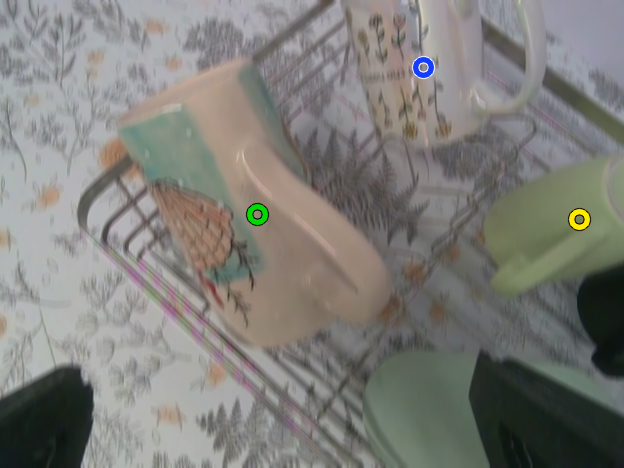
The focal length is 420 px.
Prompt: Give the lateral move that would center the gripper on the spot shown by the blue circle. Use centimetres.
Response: Right by 8.4 cm

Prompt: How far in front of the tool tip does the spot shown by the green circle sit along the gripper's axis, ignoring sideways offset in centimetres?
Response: Roughly 10.9 cm

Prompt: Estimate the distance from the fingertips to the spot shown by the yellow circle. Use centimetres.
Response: Roughly 25.5 cm

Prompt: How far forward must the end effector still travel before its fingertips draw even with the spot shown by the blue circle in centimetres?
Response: Roughly 22.4 cm

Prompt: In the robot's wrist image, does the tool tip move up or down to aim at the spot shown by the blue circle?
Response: Up

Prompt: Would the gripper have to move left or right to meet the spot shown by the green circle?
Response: Left

